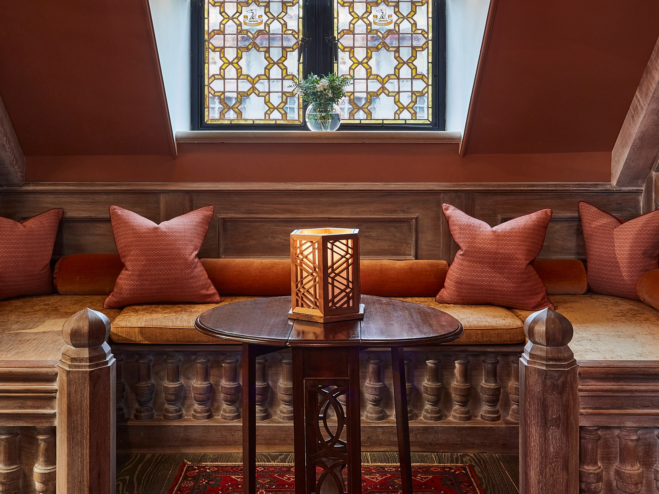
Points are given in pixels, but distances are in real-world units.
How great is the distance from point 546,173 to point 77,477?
270 cm

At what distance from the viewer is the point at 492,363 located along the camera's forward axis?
3.12 metres

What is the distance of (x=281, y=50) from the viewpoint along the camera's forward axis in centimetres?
417

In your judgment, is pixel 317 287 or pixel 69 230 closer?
pixel 317 287

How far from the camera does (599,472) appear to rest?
228 centimetres

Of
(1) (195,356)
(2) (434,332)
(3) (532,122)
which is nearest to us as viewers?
(2) (434,332)

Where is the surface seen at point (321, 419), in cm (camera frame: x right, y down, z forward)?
(-3, 62, 289)

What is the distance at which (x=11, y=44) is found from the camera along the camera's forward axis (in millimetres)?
3339

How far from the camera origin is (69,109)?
12.0 ft

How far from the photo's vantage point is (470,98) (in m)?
3.68

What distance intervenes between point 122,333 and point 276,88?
172 cm

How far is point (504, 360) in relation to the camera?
3.12m

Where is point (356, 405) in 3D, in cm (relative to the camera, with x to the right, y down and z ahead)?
(7, 40, 203)

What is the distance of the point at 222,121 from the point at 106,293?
110 centimetres

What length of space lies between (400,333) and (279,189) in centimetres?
195

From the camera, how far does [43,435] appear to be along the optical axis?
2272mm

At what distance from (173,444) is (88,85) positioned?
1622 millimetres

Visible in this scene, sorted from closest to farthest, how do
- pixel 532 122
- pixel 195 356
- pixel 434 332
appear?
pixel 434 332, pixel 195 356, pixel 532 122

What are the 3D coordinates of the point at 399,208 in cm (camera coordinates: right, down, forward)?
(35, -19, 396)

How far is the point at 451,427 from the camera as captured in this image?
10.3ft

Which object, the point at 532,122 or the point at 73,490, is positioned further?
the point at 532,122

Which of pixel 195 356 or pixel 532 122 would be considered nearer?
pixel 195 356

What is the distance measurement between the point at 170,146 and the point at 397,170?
44.3 inches
